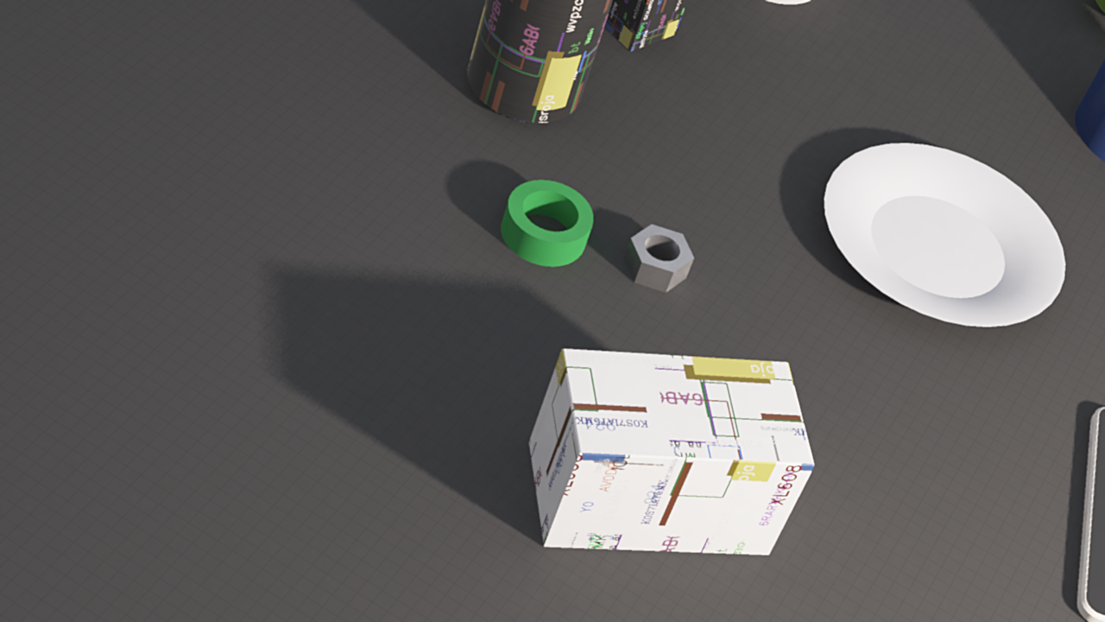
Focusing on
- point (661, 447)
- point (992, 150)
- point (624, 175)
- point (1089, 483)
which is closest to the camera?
point (661, 447)

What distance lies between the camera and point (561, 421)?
103.5 cm

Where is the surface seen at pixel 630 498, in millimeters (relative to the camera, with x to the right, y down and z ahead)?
(38, 91, 1031)

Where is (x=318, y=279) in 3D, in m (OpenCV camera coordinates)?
(-0.125, -0.017, 1.139)

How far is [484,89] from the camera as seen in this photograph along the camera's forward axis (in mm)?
1250

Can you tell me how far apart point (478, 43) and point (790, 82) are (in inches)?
8.58

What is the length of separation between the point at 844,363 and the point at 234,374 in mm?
341

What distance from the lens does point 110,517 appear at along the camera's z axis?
3.299 feet

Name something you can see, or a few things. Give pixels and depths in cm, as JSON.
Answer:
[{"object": "plate", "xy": [944, 234], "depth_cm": 127.5}]

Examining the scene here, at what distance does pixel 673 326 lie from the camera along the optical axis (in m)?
1.176

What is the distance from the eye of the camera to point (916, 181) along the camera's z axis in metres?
1.295

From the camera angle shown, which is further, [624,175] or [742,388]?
[624,175]

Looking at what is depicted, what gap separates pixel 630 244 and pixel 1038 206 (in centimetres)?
27.2

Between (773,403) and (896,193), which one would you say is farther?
(896,193)

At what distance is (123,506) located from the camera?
3.317 ft

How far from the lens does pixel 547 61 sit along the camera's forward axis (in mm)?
1220

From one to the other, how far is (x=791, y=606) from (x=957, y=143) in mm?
400

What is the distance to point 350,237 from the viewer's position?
1.165 meters
